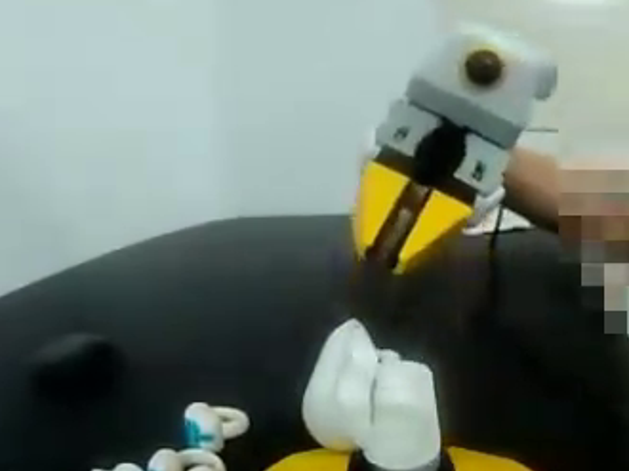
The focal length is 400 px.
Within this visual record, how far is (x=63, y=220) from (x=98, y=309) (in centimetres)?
30.3

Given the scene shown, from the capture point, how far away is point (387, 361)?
120 millimetres

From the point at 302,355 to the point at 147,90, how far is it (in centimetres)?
62.5

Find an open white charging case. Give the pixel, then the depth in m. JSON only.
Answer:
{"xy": [372, 401], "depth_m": 0.106}

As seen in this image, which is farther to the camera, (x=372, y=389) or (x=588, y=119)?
(x=588, y=119)

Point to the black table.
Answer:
(10, 365)

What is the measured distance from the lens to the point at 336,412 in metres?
0.102

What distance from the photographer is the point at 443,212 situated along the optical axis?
0.176 meters

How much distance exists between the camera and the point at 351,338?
0.394ft

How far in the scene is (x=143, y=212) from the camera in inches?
26.99

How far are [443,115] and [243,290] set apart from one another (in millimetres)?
216

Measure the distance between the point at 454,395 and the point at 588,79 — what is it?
0.614m

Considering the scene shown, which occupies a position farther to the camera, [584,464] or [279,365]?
[279,365]

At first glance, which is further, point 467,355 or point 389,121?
point 389,121

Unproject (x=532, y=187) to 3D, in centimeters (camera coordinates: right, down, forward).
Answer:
(16.8, -4.0, 28.1)

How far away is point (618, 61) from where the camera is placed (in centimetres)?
47.9

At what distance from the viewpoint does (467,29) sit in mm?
204

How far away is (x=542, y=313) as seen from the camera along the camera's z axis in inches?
8.69

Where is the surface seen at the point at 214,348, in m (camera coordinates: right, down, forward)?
(-0.063, 0.067, 0.237)
